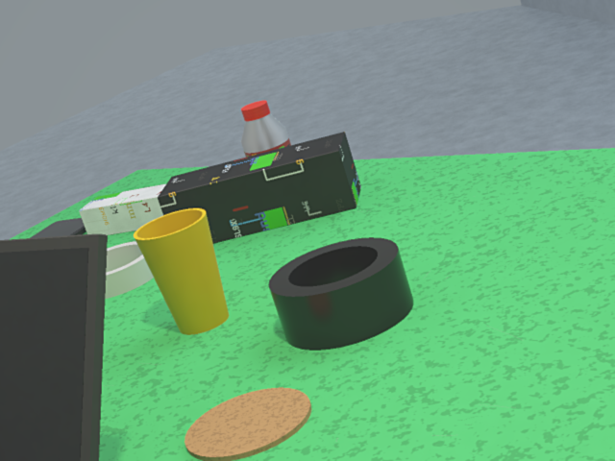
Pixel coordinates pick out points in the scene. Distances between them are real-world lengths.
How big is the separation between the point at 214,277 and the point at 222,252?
204mm

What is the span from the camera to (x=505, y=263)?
1.060m

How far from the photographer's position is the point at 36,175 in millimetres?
5600

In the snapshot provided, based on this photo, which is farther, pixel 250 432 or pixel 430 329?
pixel 430 329

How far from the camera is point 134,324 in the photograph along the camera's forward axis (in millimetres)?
1191

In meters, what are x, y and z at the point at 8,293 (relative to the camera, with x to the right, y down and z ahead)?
(-0.208, 0.044, 0.885)

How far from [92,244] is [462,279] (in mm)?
348

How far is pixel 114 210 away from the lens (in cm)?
148.7

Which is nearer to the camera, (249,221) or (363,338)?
(363,338)

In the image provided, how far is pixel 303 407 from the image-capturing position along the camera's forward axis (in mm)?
910

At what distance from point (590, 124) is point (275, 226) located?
107.60 inches

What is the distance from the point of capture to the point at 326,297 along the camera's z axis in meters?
0.986

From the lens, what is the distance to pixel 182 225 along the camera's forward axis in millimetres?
1140

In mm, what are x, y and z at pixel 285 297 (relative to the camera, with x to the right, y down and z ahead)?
(-17, 53, 1003)

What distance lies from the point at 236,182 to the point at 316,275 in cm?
27.7

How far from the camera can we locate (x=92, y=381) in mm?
825

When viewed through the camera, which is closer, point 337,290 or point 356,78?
point 337,290
